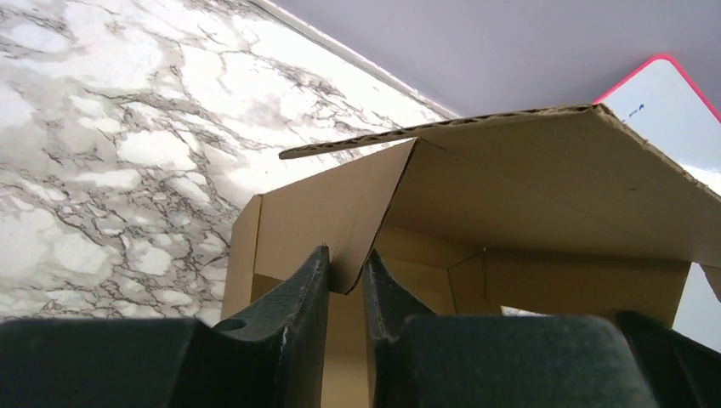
[request] Quick sanity check: the point at (269, 251) more than 400 millimetres out from the camera?
[reply] Nope.
[request] Tell which is farther away: the point at (295, 110) or the point at (92, 309).
[reply] The point at (295, 110).
[request] Depth of the point at (445, 299) from the viewer? Roughly is fine. Write numbers in words.
[reply] Three hundred eighty-three millimetres.
[request] For the log: distance between the point at (217, 91) and the point at (269, 251)? Roughly is fine. Write numbers in words.
[reply] Two hundred twenty-three millimetres.
[request] I want to know how far the point at (217, 91) is from the camera. Roughly is fine. Write numbers in words.
[reply] Three hundred seventy-one millimetres.
[request] How far from the camera would you say the point at (309, 159) is? Roughly is fine. Write numbers in words.
[reply] Four hundred millimetres.
